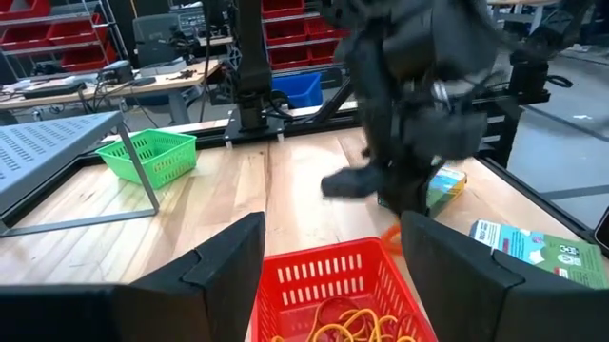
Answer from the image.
Question: Along the approach vector, what's the offset from the TCP to the red tray @ (347, 270)?
Answer: Approx. 13.4 cm

Question: The red tray @ (347, 270) — how much sideways and how much up or down to line up?
Answer: Right by 2.6 cm; down by 12.1 cm

Question: How far would my fingertips travel in a straight line to get to the grey perforated metal stand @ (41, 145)?
Answer: Approx. 32.7 cm

